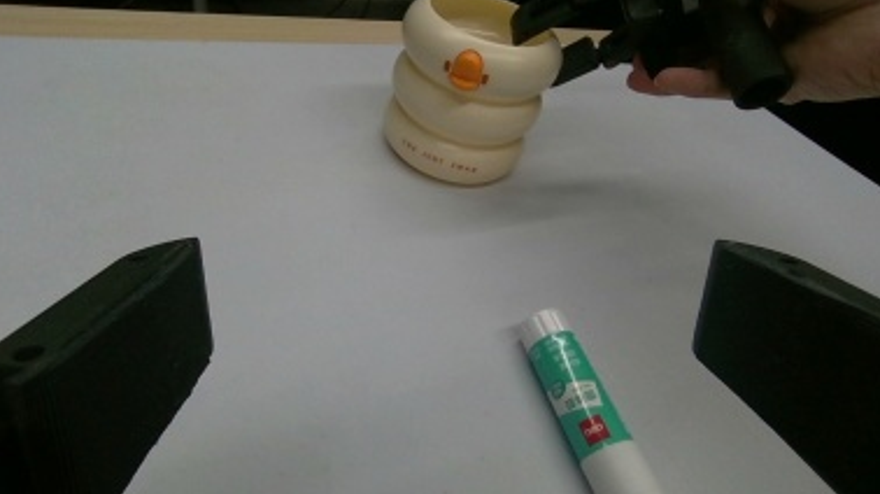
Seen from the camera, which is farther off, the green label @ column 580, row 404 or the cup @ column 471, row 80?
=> the cup
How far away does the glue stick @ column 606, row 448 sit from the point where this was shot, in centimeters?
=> approx. 21.2 cm
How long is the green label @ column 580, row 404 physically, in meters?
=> approx. 0.055 m
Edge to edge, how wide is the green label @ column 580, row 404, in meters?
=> approx. 0.024 m
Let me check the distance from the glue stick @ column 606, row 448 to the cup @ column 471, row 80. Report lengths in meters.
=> approx. 0.201 m
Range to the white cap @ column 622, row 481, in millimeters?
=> approx. 205 mm
